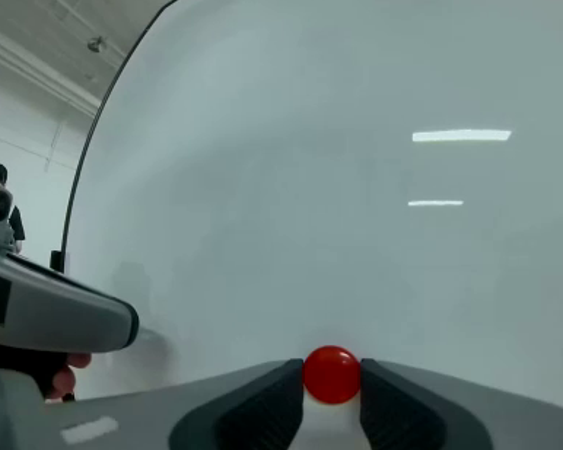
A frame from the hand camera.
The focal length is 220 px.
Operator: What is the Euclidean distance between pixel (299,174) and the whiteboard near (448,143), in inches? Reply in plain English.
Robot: The direct distance between pixel (299,174) and the whiteboard near (448,143) works out to 3.4 inches.
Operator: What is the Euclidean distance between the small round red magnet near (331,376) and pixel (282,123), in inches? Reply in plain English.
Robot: The direct distance between the small round red magnet near (331,376) and pixel (282,123) works out to 6.1 inches.
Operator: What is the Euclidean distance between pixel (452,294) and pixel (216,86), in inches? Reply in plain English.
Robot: The direct distance between pixel (452,294) and pixel (216,86) works out to 9.2 inches.
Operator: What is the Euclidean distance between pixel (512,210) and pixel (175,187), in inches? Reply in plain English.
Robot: The direct distance between pixel (512,210) and pixel (175,187) works out to 8.8 inches.
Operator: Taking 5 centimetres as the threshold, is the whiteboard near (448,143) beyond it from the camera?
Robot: Yes.
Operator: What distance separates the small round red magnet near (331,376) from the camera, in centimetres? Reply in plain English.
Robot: From the viewpoint of this photo, the small round red magnet near (331,376) is 9.5 centimetres away.
